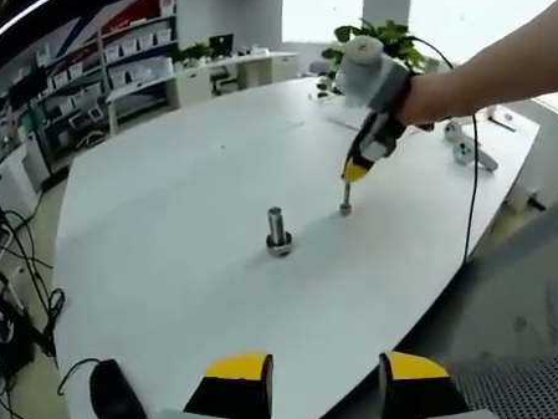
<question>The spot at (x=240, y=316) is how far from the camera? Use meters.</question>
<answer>0.293 m</answer>
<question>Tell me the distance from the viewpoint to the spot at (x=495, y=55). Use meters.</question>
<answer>0.162 m</answer>
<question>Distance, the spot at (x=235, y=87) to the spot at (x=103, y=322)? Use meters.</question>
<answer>4.472 m</answer>
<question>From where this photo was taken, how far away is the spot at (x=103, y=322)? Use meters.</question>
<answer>0.292 m</answer>
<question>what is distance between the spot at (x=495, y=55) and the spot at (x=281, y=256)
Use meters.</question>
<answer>0.365 m</answer>
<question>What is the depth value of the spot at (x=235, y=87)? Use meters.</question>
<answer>4.134 m</answer>
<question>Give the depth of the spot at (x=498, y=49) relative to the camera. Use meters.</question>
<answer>0.158 m</answer>
